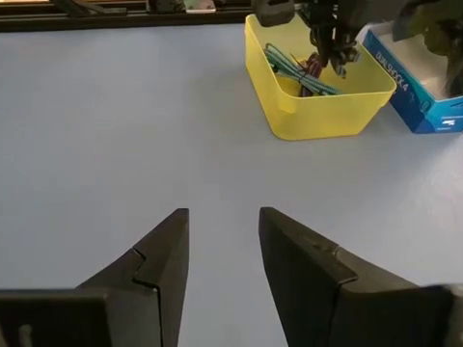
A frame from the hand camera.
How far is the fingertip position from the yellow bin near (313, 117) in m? 0.251 m
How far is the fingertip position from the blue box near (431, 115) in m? 0.348 m
